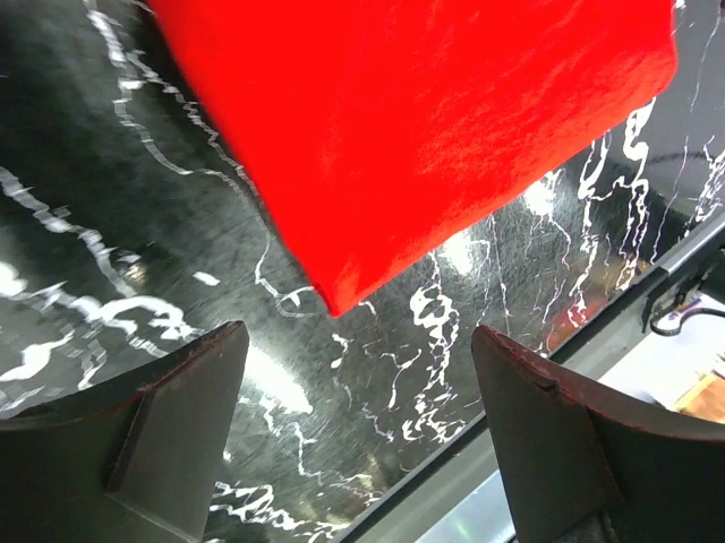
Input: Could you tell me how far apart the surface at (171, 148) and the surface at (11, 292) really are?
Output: Somewhere around 0.064 metres.
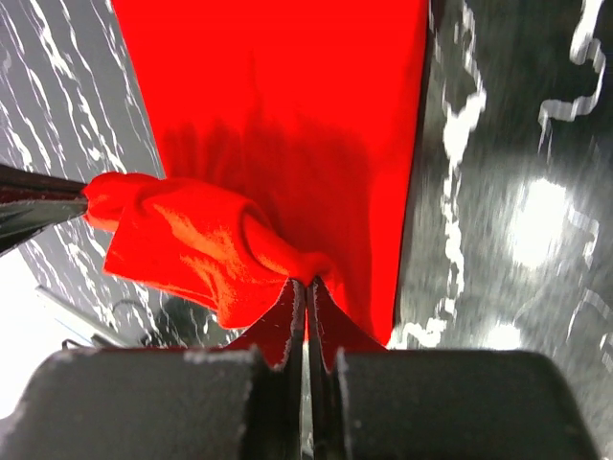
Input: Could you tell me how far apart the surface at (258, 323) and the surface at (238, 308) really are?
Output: Somewhere around 0.076 metres.
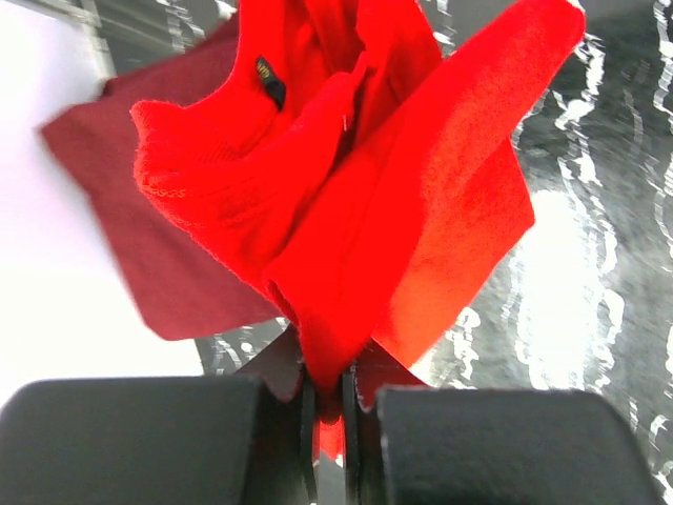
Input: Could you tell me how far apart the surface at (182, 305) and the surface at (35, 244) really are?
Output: Somewhere around 0.113 metres.
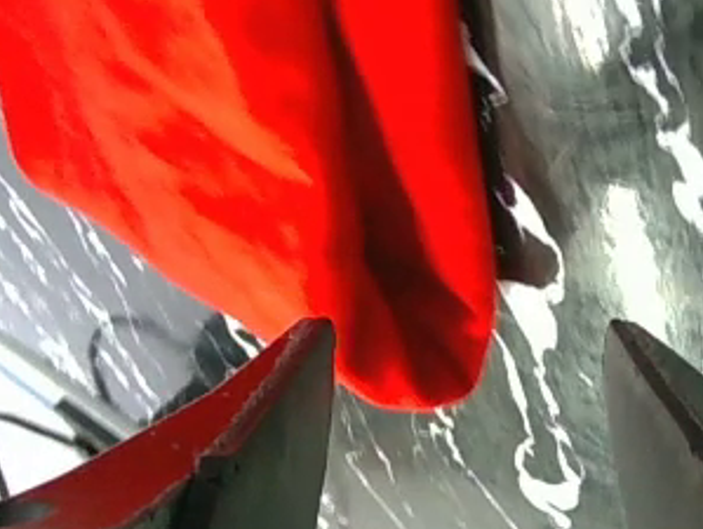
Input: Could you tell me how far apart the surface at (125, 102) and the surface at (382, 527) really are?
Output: Somewhere around 0.232 metres.
